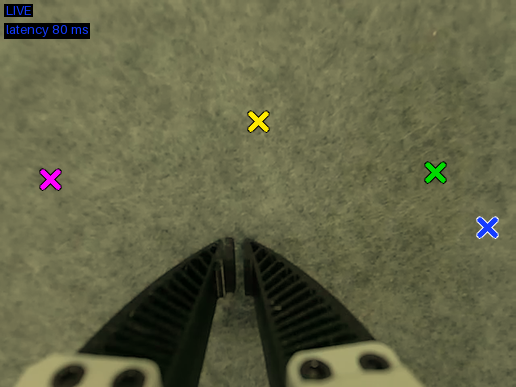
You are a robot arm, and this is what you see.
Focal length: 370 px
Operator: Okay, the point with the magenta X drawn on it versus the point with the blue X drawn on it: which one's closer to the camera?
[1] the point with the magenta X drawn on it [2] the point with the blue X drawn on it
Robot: [1] the point with the magenta X drawn on it
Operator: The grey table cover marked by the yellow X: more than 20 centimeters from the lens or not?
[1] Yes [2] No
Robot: [2] No
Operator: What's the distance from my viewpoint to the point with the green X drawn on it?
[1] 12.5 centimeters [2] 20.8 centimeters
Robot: [1] 12.5 centimeters
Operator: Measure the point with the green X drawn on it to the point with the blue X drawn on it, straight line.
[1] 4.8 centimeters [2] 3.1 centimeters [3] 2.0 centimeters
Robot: [2] 3.1 centimeters
